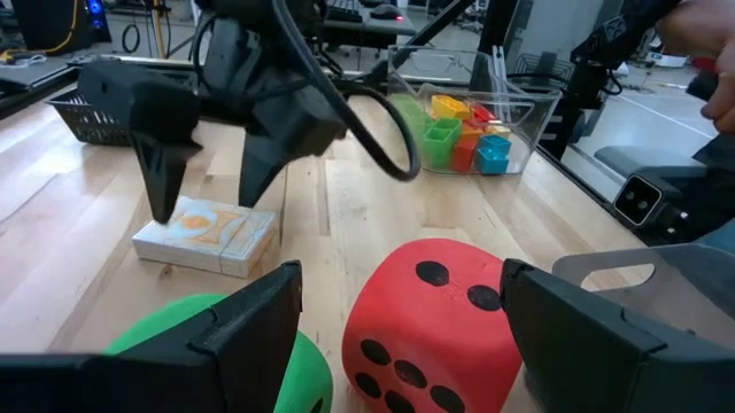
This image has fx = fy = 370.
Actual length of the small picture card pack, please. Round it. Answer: 10 centimeters
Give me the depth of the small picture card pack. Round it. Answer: 30 centimeters
